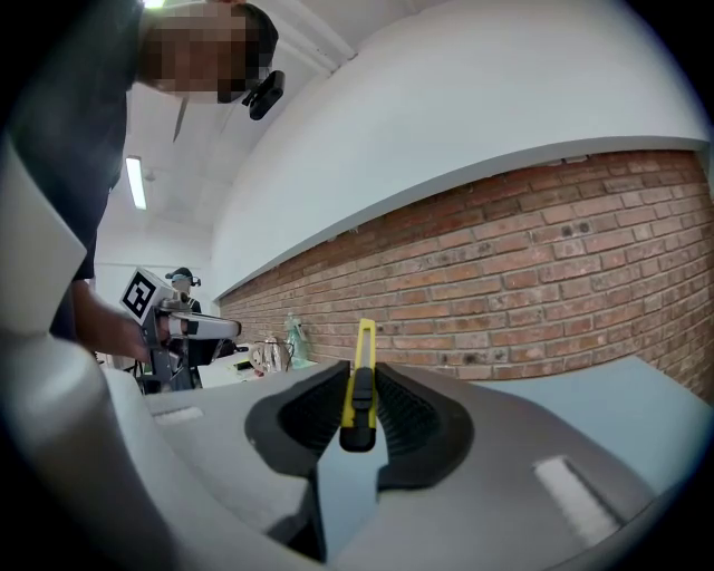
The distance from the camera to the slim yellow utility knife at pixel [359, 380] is 4 inches.
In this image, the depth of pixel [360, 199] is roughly 23 inches.
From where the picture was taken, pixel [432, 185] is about 18 inches away.
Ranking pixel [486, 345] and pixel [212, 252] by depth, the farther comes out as pixel [212, 252].
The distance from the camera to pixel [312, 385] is 3 inches.
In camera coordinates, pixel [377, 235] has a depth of 27 inches.
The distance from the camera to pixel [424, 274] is 23 inches.
